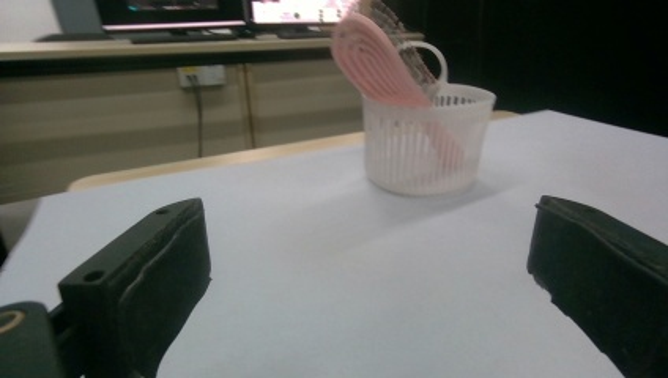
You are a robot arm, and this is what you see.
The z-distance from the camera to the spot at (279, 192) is 0.359 metres.
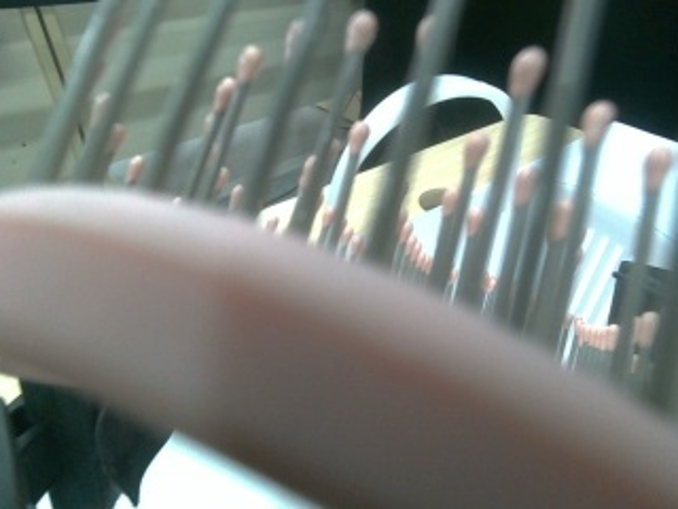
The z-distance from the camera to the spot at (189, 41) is 1.227 metres.
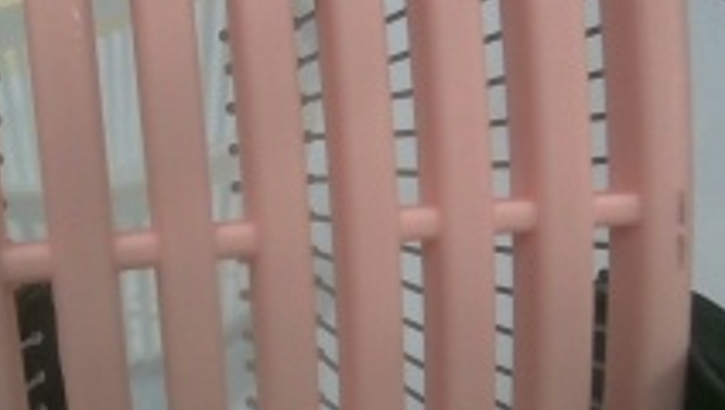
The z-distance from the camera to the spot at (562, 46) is 0.071 metres.
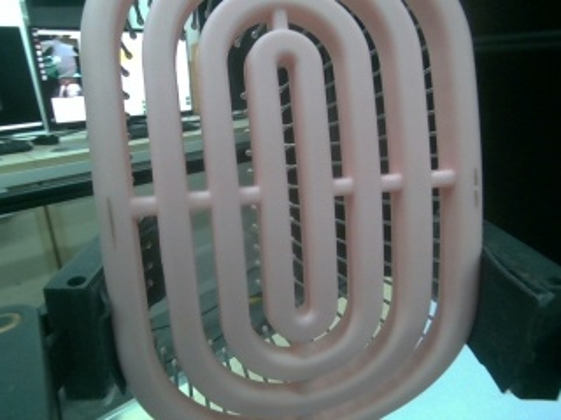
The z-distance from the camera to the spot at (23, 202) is 0.771 metres.
